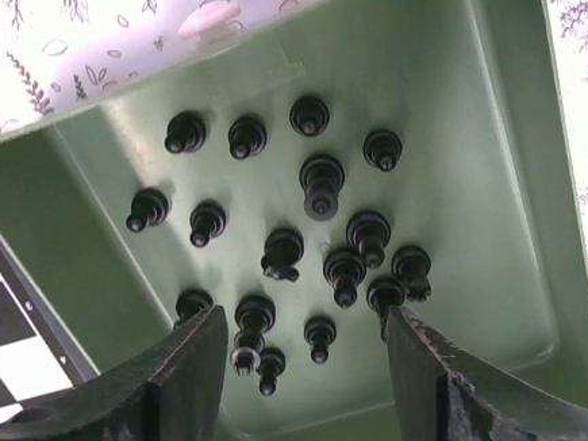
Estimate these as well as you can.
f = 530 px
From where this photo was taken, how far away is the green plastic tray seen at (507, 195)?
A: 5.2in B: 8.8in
B

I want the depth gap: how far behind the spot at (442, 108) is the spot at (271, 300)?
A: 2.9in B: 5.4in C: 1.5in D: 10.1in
C

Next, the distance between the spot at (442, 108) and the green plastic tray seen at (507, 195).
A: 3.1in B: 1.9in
B

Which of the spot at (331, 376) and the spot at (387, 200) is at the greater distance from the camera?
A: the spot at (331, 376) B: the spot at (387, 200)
A

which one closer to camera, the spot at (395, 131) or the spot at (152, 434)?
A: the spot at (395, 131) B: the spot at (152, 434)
B

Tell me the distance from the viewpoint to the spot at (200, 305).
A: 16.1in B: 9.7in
B

